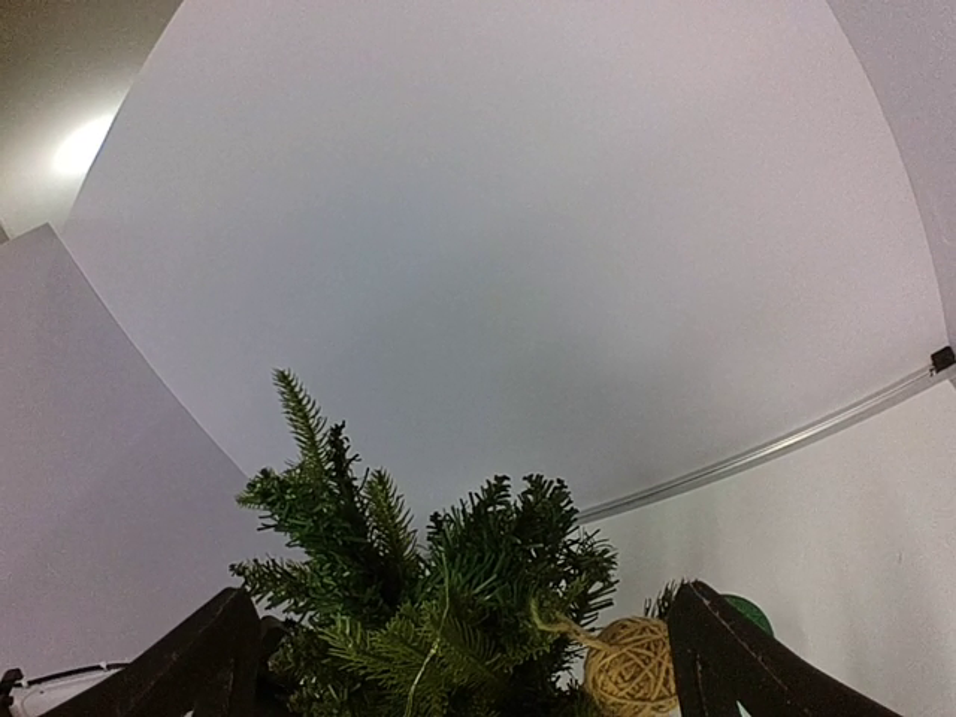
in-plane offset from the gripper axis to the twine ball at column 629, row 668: 0.077 metres to the right, 0.130 metres down
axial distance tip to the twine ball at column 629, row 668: 0.055 metres
